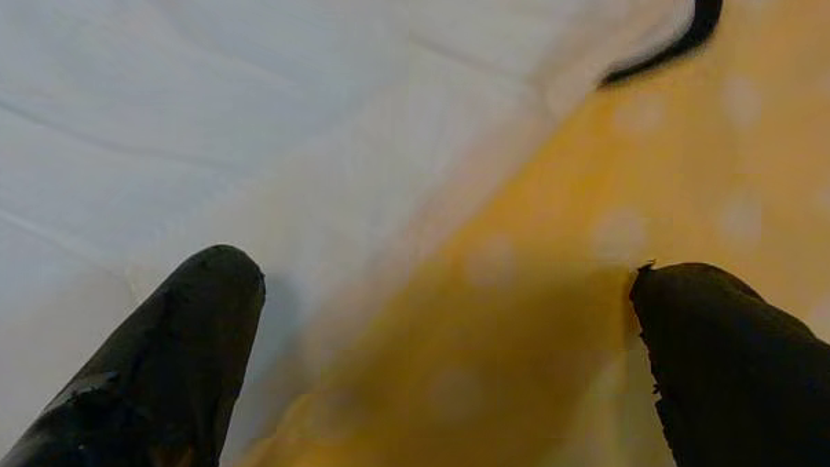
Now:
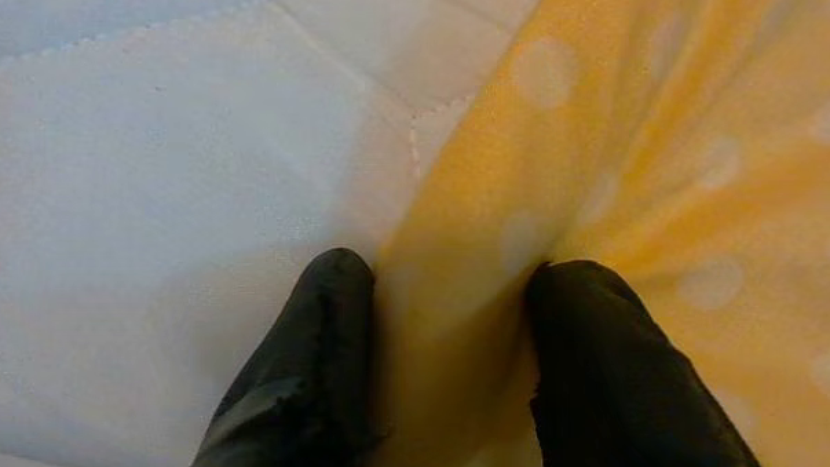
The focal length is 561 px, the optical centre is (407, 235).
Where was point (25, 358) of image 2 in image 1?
out of view
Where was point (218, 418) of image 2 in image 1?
on the gripper
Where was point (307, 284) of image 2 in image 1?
on the gripper
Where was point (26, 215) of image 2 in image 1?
out of view
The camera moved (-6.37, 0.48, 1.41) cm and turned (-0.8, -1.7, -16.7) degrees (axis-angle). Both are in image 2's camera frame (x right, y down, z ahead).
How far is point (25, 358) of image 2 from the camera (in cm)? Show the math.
Match in image 1: out of view, so can't triangulate
Estimated depth ≈ 9.9 cm
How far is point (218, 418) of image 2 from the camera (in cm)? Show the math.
Match in image 1: it moves with the camera, so can't triangulate
Estimated depth ≈ 6.5 cm
